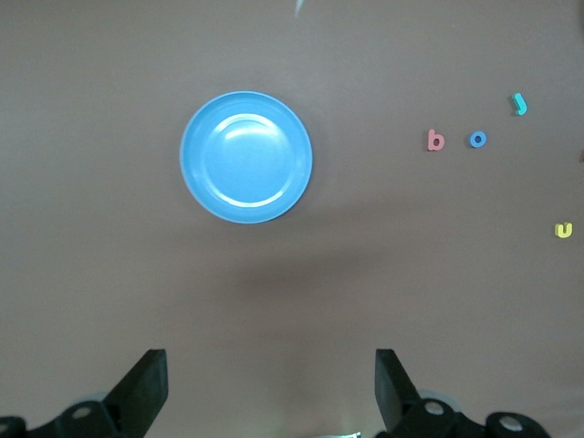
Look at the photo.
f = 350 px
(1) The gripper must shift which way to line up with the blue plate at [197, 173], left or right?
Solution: left
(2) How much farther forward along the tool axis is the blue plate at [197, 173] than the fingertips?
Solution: 0.390 m
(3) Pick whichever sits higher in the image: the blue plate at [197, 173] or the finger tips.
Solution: the blue plate at [197, 173]
